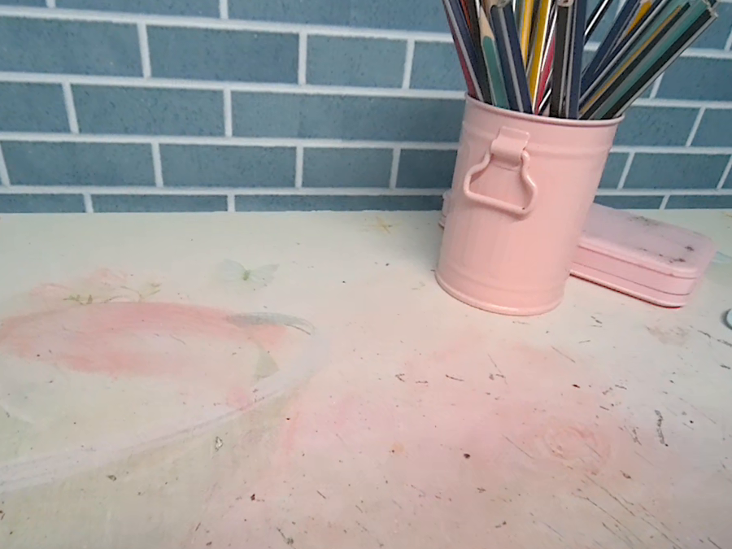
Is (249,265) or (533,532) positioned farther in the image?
(249,265)

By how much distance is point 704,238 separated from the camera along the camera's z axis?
1.481 feet

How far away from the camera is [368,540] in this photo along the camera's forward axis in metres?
0.206

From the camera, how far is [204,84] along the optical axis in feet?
1.586

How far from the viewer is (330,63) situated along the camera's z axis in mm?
502

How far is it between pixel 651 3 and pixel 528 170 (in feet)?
0.390

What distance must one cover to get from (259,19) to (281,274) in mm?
206

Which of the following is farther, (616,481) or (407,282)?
(407,282)

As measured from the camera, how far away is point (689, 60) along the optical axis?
587 mm

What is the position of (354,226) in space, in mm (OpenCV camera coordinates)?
(-12, -34, 490)

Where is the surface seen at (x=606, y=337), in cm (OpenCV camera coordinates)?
(15.8, 4.2, 36.9)

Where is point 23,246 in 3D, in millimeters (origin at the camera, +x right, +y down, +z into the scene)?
(-254, -17, 399)

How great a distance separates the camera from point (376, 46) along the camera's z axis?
506 millimetres

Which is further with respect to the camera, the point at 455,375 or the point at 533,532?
the point at 455,375

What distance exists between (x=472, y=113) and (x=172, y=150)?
0.892 feet

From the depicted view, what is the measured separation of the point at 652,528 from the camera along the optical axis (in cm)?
22.9

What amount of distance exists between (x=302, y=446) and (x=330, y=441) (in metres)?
0.014

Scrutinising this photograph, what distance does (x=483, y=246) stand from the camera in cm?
37.2

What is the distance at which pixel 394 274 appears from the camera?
415 mm

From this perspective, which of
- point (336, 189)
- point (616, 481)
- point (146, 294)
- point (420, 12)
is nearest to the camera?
point (616, 481)

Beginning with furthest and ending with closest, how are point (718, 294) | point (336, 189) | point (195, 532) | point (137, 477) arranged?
point (336, 189) → point (718, 294) → point (137, 477) → point (195, 532)

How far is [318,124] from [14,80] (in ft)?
0.804

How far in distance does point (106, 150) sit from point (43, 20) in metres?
0.093
